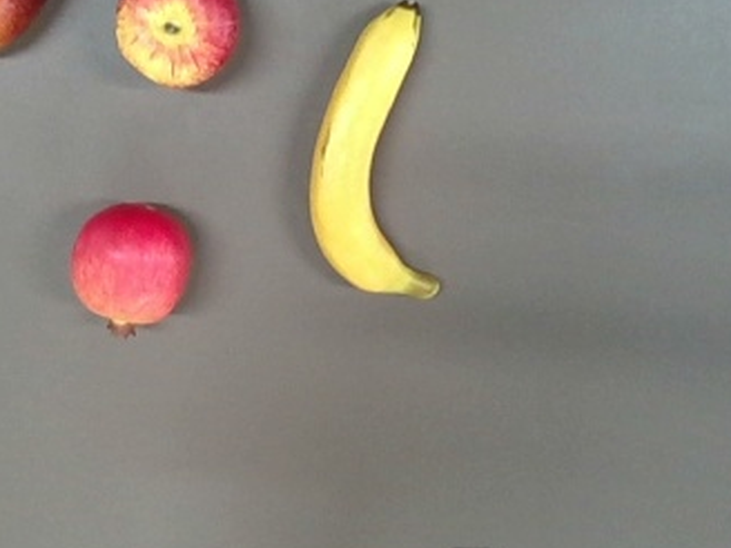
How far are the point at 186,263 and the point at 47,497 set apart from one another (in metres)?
0.229

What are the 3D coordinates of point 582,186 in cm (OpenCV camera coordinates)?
(14.2, -5.9, 59.7)

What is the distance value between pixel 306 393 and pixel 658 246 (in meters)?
0.260

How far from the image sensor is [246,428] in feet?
2.047

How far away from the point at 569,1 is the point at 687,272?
20.0 cm

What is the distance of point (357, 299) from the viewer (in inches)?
23.83

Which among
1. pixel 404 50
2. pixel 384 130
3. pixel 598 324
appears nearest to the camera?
pixel 404 50

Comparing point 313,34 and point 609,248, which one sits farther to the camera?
point 609,248

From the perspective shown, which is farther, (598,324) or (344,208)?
(598,324)

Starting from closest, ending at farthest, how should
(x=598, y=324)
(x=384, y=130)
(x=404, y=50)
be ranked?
(x=404, y=50)
(x=384, y=130)
(x=598, y=324)

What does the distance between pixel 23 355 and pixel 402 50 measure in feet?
1.105

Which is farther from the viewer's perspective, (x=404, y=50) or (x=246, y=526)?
(x=246, y=526)

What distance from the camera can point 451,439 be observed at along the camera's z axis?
0.637m

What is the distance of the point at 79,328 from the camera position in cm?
59.5

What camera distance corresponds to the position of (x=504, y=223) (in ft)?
1.966

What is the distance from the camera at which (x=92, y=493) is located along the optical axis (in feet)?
2.061

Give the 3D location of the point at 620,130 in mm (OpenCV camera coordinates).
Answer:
(165, -94, 589)

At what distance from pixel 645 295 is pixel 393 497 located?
0.228 m

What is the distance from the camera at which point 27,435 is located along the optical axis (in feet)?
2.008

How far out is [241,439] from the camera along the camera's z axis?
2.053 feet

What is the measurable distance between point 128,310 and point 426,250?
20.6cm

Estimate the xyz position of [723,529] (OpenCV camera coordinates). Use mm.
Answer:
(260, 187, 671)

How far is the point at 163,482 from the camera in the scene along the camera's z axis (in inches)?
24.79
